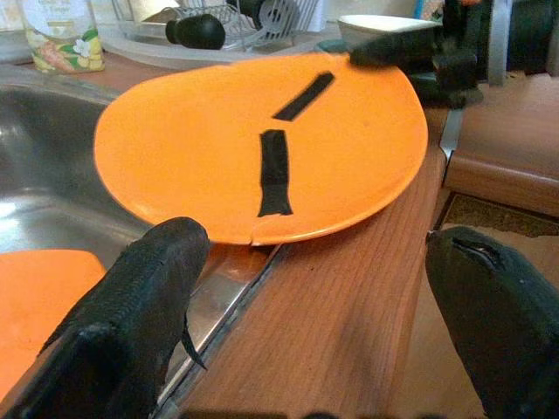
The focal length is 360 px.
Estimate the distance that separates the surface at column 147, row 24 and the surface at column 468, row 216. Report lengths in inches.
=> 19.4
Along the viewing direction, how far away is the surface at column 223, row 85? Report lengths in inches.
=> 11.7
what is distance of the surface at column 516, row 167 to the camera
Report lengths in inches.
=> 11.5
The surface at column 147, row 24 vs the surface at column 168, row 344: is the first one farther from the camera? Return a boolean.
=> True
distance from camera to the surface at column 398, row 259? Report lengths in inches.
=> 7.2
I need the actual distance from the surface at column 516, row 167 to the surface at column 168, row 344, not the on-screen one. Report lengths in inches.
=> 12.4
